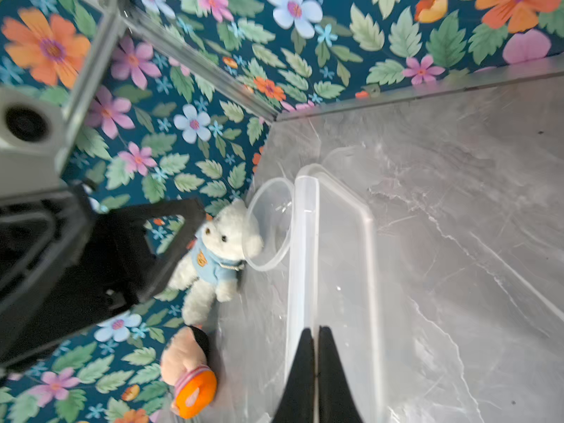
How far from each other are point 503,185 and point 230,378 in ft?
1.854

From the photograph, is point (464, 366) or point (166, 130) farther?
point (166, 130)

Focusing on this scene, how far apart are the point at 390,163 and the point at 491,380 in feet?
0.856

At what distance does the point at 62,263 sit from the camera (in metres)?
0.102

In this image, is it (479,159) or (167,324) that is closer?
(479,159)

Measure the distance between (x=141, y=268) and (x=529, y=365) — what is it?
12.55 inches

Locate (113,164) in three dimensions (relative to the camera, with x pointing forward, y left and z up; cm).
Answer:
(59.0, 38.1, 10.2)

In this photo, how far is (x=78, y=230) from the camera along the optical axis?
0.333ft

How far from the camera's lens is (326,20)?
334 millimetres

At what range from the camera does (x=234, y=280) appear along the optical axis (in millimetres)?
573

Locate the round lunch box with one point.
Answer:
[270,223]

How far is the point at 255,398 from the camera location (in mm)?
438

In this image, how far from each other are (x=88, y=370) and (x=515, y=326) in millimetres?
851

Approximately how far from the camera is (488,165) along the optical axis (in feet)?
0.793

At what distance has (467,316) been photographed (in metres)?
0.225

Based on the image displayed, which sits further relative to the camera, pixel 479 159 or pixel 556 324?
pixel 479 159

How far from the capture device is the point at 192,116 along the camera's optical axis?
0.645m

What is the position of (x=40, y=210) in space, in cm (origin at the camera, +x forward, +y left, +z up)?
(10.2, 9.1, 0.1)
